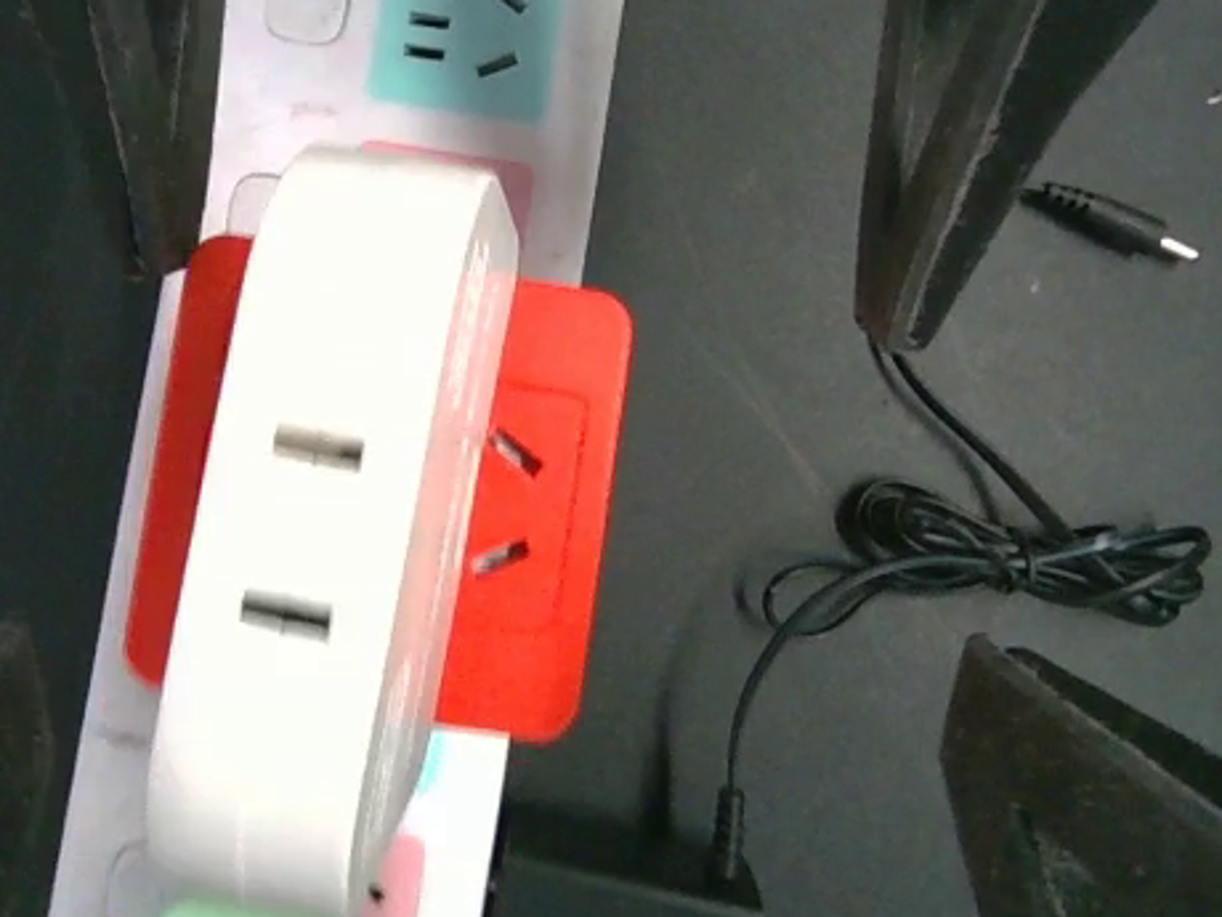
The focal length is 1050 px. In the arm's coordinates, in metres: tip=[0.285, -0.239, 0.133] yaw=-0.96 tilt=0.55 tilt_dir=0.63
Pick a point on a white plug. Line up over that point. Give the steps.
White plug: pixel (314, 615)
Where the gripper would land: (503, 634)
Gap right in the picture ≈ -0.014 m
Gap up in the picture ≈ 0.010 m
Picture right, in the arm's axes = (cos(yaw), sin(yaw)) = (cos(-0.96), sin(-0.96)) = (0.574, -0.819)
Picture up, in the arm's axes = (-sin(yaw), cos(yaw)) = (0.819, 0.574)
Move = gap right × picture right + gap up × picture up = -0.014 × (0.574, -0.819) + 0.010 × (0.819, 0.574) = (0.000, 0.017) m
Target = tip + move = (0.285, -0.239) + (0.000, 0.017) = (0.285, -0.222) m
Length of the move = √(0.000² + 0.017²) = 0.017 m
Lined up to begin with (within 0.02 m)? 0.017 < 0.02, so yes
